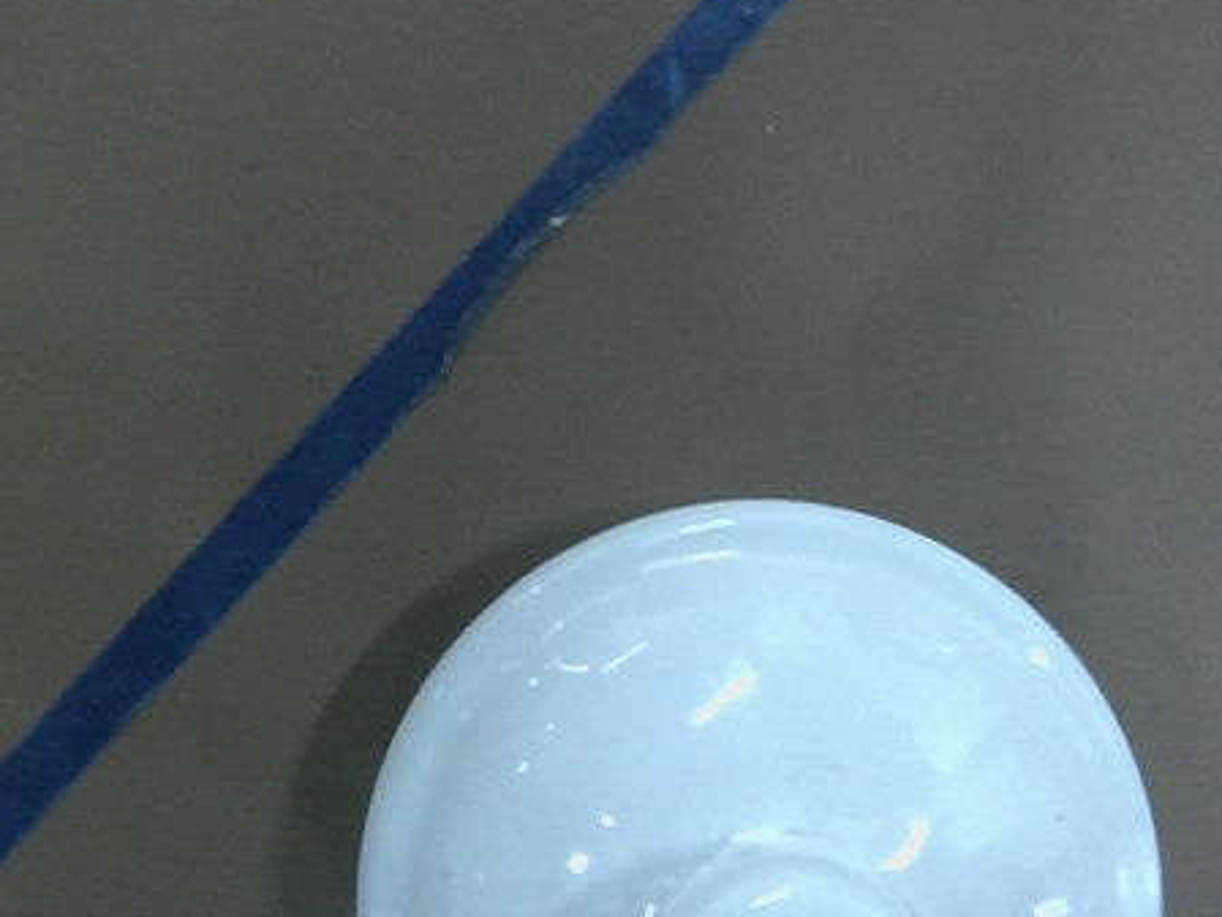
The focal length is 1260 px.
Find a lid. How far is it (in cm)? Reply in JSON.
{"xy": [763, 798], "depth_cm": 17.1}
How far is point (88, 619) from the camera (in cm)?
18.3
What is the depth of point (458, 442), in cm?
18.4
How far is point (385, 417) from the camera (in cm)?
18.4
